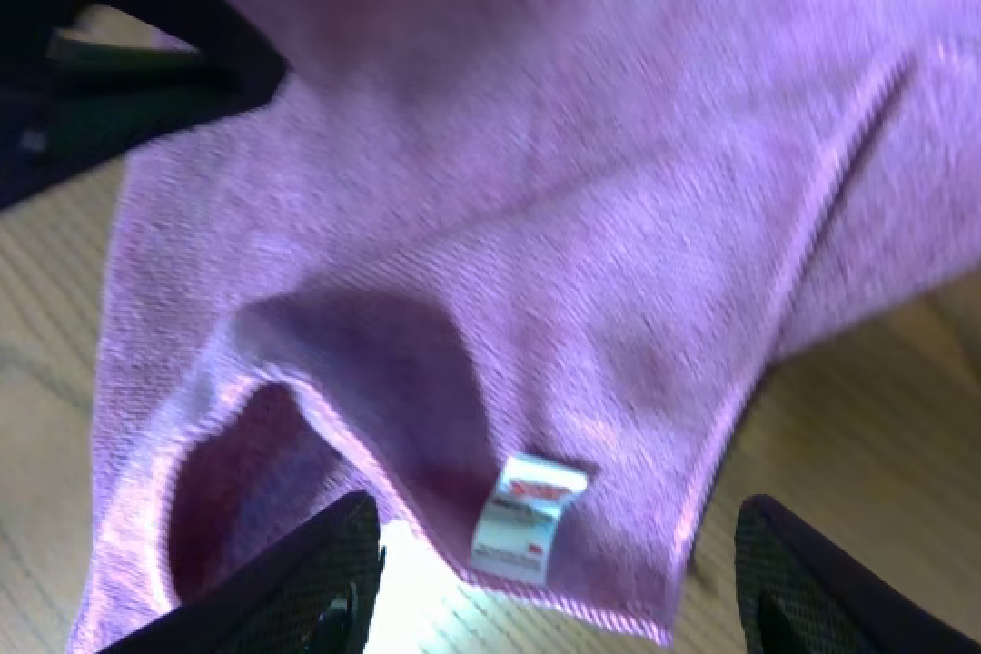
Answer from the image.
**How far should the jaws open to grab the small white label, in centimeters? Answer in JSON.**
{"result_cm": 1.9}

**How long would the small white label be if I held it up to a ruler, in centimeters? Answer in JSON.**
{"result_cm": 3.3}

**Where along the depth axis is the purple cloth, counting from the camera, in centimeters? Answer in JSON.**
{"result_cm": 15.7}

**What is the distance between the camera and the small white label, in centimeters? Answer in JSON.**
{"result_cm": 16.1}

